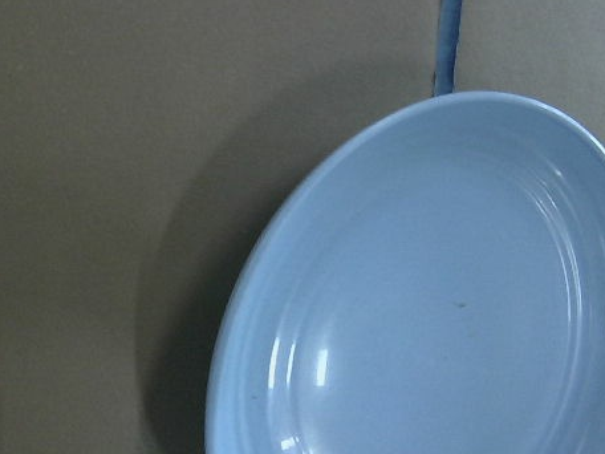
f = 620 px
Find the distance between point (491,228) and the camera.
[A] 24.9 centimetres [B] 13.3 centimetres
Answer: A
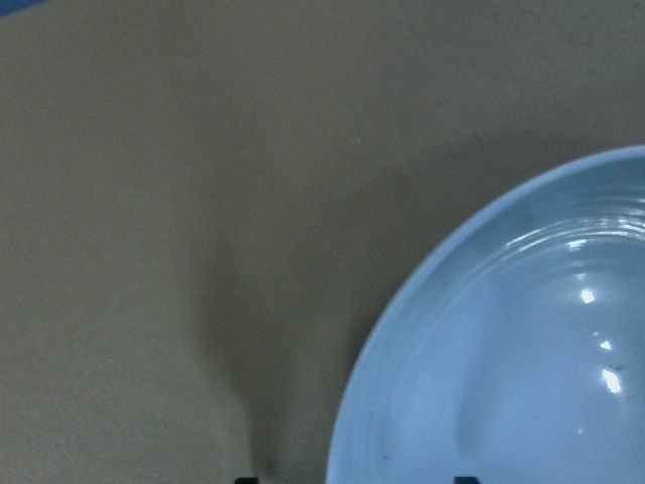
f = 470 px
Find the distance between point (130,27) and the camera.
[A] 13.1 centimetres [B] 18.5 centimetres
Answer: A
